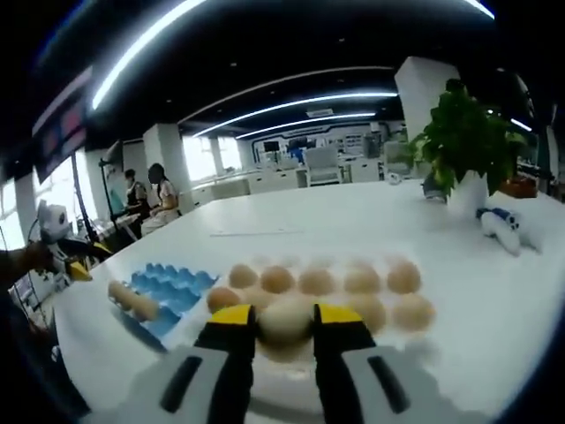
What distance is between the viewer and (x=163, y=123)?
327.8 centimetres

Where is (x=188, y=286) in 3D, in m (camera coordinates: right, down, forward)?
(-0.146, 0.103, 0.238)

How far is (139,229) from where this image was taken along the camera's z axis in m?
1.84

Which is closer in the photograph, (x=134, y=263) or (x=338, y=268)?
(x=338, y=268)

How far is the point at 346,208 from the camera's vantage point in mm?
560

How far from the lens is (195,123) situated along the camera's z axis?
14.362ft

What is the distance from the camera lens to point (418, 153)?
17.19 inches

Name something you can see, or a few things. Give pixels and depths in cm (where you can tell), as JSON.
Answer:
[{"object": "egg tray", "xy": [168, 291], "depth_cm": 24.0}, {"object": "pale egg", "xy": [284, 316], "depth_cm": 9.7}, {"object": "potted plant", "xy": [466, 150]}, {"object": "white tray", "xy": [291, 389]}]

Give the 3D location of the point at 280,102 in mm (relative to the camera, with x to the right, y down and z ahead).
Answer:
(-131, -3102, 4238)

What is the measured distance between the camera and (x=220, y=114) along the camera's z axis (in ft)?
14.26

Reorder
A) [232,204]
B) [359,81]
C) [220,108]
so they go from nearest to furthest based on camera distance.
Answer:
[232,204], [359,81], [220,108]

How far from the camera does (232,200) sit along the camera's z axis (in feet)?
3.50

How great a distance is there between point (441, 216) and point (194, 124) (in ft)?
18.97

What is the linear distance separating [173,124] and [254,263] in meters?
4.97

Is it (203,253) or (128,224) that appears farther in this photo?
(128,224)

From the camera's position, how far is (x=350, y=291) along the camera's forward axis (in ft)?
0.58

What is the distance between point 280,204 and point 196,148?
5.70 meters

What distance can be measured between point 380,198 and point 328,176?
6.366 feet
